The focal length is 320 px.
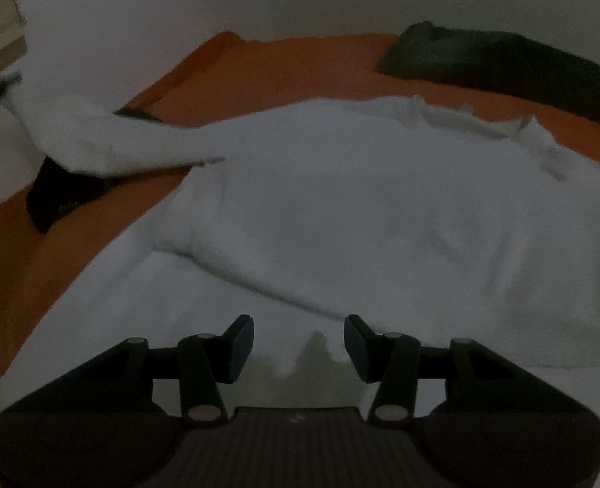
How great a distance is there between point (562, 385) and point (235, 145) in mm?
427

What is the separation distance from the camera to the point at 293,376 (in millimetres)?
193

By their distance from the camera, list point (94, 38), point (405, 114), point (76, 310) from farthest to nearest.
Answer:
point (94, 38) > point (405, 114) > point (76, 310)

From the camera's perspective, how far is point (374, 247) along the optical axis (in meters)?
0.250

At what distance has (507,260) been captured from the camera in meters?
0.214

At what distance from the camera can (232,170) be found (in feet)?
1.183

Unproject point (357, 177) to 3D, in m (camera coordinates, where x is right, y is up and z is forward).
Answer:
(0.058, 0.067, 0.312)

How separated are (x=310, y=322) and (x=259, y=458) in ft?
0.577

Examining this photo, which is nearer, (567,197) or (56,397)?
(56,397)

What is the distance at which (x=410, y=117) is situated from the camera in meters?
0.381

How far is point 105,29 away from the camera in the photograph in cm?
76.4

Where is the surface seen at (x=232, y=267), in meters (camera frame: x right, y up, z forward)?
(-0.056, -0.019, 0.261)

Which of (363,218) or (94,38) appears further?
(94,38)

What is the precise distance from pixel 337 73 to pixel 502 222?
0.497 metres

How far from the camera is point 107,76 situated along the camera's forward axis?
2.801 ft

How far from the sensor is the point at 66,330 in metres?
0.250

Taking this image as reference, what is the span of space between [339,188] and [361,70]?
42.6 centimetres

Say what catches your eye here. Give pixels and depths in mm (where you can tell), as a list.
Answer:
- dark folded garment (513, 70): 413 mm
- orange bed cover (258, 62)
- white garment (364, 215): 275 mm
